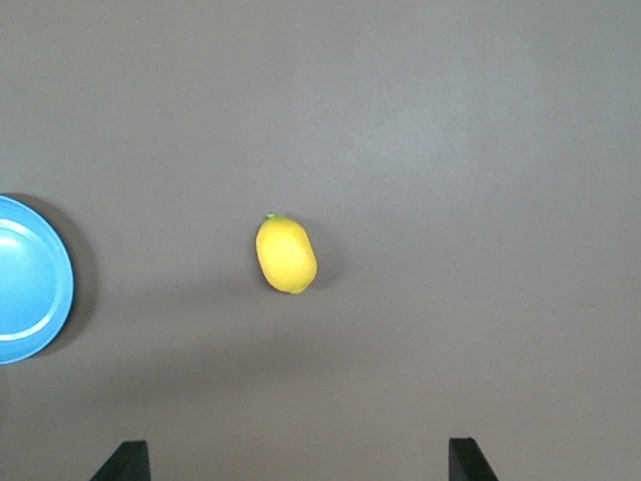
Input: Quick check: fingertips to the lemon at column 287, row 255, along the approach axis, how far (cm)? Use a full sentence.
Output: Along where the gripper points, the separation between its tips and the lemon at column 287, row 255 is 38.2 centimetres.
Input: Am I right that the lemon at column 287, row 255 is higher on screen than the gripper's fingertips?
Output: Yes.
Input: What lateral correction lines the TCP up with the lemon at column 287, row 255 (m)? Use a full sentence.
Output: Measured left/right from the fingertips, the lemon at column 287, row 255 sits 0.036 metres left.
